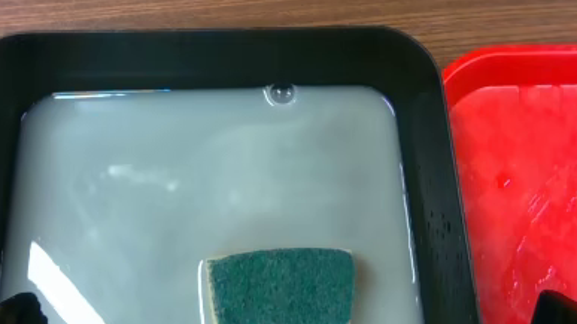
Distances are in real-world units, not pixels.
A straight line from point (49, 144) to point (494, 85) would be 20.8 cm long.
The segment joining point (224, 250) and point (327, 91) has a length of 8.6 cm.
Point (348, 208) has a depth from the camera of 21.1 cm.
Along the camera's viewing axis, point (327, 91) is 22.7 cm out.
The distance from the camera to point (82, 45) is 19.4 cm.
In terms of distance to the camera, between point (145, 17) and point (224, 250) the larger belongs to point (145, 17).
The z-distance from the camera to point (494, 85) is 23.2 cm.
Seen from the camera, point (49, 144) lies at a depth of 21.4 cm.
